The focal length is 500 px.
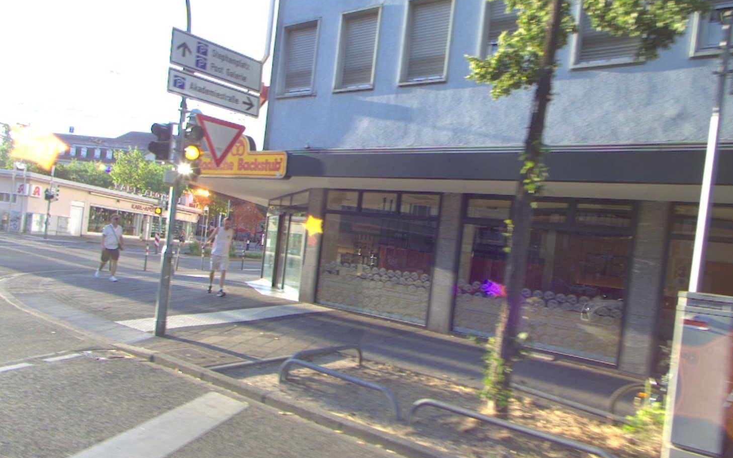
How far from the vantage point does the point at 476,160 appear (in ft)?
25.7

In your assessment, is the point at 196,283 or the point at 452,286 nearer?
the point at 452,286

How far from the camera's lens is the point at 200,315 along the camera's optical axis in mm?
9144

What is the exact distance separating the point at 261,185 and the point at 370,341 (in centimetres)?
608

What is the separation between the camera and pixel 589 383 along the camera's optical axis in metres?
6.94

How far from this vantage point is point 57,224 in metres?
37.0

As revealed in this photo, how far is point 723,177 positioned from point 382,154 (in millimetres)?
5035

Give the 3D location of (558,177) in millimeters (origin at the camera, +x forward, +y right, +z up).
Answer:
(7093, 2753, 702)

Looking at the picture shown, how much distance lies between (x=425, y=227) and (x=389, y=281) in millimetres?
4118

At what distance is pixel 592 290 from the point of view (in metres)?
17.7

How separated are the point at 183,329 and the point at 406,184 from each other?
4.59 m

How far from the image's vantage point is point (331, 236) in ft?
39.9

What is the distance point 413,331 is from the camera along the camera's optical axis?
31.3 ft

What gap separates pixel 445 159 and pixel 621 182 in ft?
8.72

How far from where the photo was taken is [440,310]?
9.80 meters

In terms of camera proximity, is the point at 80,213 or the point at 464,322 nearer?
the point at 464,322

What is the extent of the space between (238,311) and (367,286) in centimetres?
282

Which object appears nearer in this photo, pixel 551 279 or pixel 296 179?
pixel 296 179

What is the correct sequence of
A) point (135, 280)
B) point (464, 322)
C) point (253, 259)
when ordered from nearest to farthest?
point (464, 322) → point (135, 280) → point (253, 259)

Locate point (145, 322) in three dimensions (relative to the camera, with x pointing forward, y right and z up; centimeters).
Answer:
(817, -363, -148)

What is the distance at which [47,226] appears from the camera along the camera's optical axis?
30.9 metres

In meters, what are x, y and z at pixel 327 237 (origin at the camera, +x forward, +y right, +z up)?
(12.06, -0.94, -0.20)

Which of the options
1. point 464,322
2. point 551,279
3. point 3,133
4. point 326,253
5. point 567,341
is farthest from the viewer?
point 3,133
